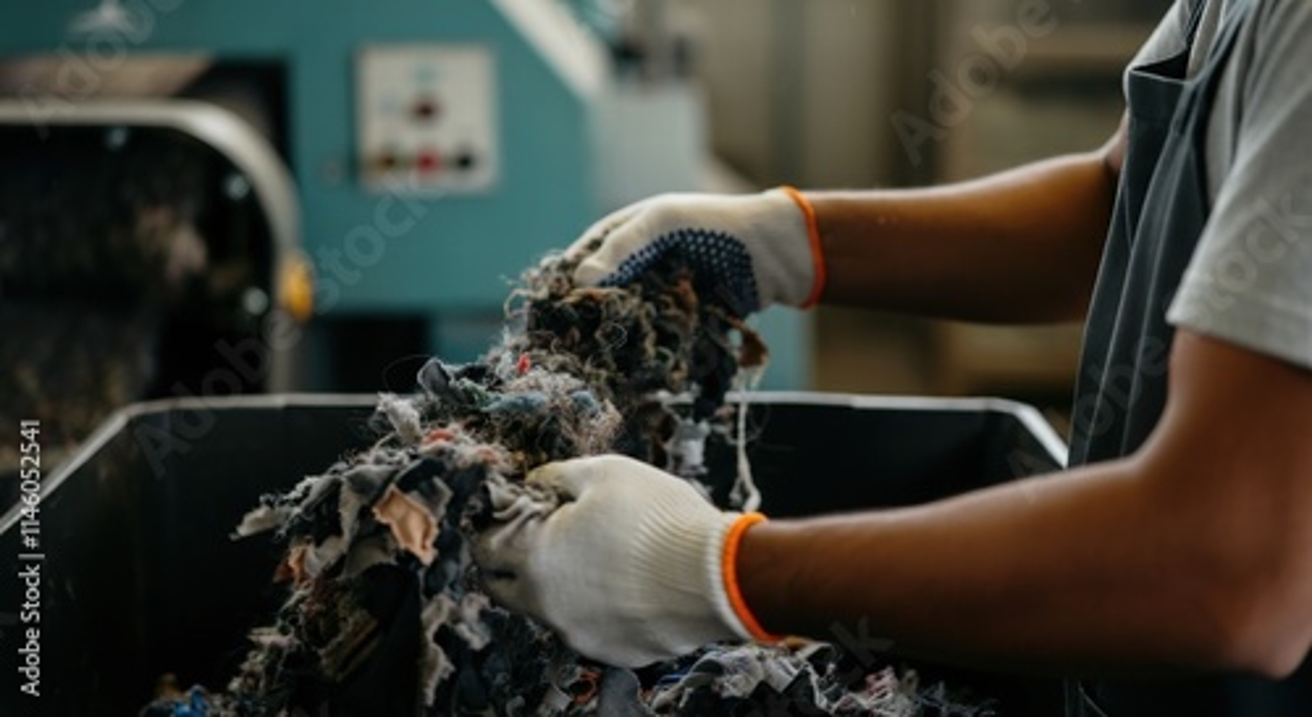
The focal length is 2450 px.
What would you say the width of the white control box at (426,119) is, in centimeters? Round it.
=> 20 centimeters
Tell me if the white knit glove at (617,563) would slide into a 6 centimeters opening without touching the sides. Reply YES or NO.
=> NO
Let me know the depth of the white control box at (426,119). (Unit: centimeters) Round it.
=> 333 centimeters
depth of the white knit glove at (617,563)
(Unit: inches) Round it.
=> 60 inches
